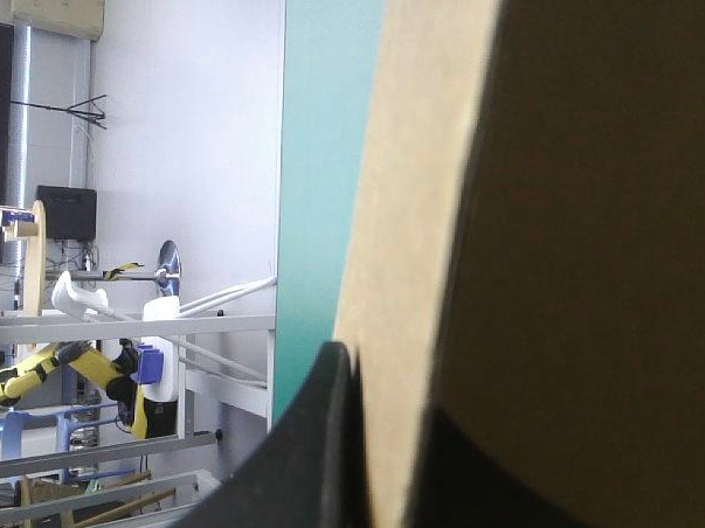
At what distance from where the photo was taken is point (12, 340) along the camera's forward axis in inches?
55.85

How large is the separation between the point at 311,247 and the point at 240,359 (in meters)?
2.059

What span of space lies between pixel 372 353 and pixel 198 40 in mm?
3222

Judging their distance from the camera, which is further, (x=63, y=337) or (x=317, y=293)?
(x=63, y=337)

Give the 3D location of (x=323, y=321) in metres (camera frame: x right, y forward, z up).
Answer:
(-0.024, 0.473, -0.047)

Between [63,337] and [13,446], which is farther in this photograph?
[13,446]

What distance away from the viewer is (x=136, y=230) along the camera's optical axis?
371.8 cm

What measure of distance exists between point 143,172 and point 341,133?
3496 mm

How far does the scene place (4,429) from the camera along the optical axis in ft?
9.794

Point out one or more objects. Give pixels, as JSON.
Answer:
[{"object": "board", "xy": [420, 273]}]

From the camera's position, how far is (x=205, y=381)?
2.471 meters

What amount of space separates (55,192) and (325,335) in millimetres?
4342

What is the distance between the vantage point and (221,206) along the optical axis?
270.7 cm

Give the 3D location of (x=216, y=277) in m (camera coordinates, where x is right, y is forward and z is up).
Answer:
(-0.634, 2.717, -0.062)

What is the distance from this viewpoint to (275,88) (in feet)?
7.523

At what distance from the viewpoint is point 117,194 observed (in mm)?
4095

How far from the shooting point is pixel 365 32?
43.1 centimetres
